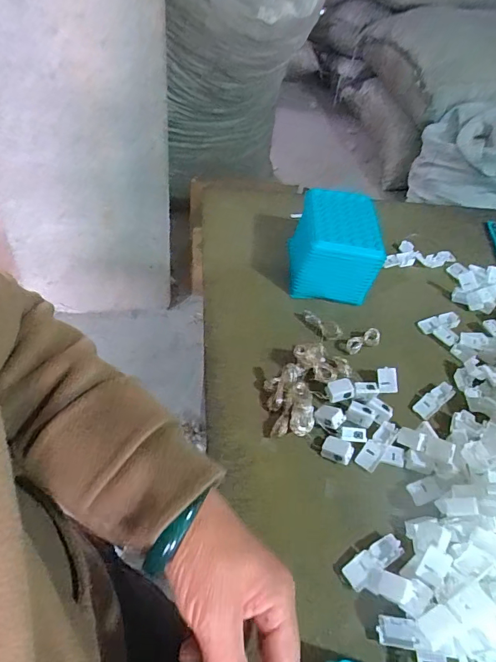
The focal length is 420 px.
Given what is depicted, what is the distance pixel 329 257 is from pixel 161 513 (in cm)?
35.0

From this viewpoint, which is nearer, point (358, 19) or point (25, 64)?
point (25, 64)

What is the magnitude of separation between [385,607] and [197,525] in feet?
0.615

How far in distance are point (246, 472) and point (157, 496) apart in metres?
0.146

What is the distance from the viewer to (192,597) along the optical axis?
0.753ft

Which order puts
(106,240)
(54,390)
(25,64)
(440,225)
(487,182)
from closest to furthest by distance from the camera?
(54,390) < (440,225) < (25,64) < (106,240) < (487,182)

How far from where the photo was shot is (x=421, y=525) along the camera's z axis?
13.91 inches

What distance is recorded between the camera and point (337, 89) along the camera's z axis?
243.7cm

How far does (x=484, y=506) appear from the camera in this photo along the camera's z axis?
34.0cm

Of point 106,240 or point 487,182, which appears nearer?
point 106,240

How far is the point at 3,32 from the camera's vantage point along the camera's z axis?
74.5cm

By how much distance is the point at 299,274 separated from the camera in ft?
1.712

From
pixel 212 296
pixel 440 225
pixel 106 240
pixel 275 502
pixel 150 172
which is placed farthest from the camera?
pixel 106 240

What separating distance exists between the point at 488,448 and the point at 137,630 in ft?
1.467

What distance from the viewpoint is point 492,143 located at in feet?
5.164

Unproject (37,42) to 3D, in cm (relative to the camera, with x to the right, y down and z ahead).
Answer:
(-38.0, -52.0, 76.2)

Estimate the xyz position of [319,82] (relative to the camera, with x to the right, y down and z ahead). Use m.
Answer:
(0.415, -1.435, 2.441)

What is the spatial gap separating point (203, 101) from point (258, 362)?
1.049 m

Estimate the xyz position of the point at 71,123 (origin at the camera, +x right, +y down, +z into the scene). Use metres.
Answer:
(-0.391, -0.460, 0.935)

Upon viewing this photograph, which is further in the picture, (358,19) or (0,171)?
(358,19)

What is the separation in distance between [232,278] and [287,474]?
268mm

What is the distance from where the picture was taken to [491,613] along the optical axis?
294mm

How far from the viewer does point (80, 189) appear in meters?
1.038
